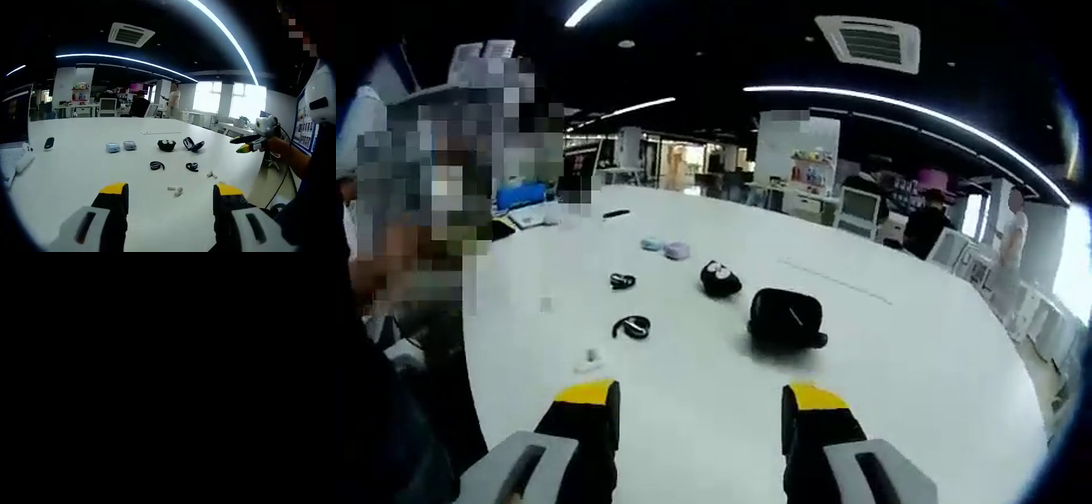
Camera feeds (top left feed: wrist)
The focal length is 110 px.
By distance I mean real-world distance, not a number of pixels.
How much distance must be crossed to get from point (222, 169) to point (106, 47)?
3948 mm

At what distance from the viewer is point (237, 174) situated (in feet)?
1.033

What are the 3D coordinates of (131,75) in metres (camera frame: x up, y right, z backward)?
(3.228, -2.180, -5.318)

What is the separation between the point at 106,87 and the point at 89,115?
3.544m

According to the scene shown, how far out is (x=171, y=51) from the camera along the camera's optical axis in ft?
9.146

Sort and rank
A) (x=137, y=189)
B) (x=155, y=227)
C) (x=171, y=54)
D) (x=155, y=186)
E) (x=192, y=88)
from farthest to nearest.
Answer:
(x=192, y=88), (x=171, y=54), (x=155, y=186), (x=137, y=189), (x=155, y=227)

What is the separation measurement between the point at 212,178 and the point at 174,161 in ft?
0.458

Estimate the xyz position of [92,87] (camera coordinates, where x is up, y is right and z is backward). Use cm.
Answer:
(226.4, -394.8, -426.1)

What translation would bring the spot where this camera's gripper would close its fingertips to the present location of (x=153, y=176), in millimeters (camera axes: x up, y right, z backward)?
(-65, -41, -144)

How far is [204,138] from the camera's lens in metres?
0.722

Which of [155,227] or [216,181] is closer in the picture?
[155,227]

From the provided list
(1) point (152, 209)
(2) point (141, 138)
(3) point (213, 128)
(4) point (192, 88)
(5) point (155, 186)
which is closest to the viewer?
(1) point (152, 209)

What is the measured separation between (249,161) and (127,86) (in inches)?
256.71

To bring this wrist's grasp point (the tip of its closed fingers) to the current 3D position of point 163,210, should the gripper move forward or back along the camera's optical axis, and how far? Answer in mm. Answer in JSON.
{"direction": "forward", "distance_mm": 45}

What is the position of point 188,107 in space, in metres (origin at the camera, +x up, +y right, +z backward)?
(1.389, 1.002, -5.947)

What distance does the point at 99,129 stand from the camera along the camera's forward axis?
21.95 inches

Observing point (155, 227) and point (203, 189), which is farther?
point (203, 189)

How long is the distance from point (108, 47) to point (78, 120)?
125.42 inches

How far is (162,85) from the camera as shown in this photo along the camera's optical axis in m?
5.876

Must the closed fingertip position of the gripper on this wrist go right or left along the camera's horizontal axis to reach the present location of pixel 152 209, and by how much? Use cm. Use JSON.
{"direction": "left", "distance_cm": 3.1}

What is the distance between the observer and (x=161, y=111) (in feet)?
14.048

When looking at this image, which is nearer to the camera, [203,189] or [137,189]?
[137,189]

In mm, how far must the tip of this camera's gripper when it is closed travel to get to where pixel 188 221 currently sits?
114

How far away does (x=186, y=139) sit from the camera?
50.9cm

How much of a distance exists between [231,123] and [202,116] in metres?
1.311

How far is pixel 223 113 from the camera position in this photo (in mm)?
4534

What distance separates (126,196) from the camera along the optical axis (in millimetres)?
88
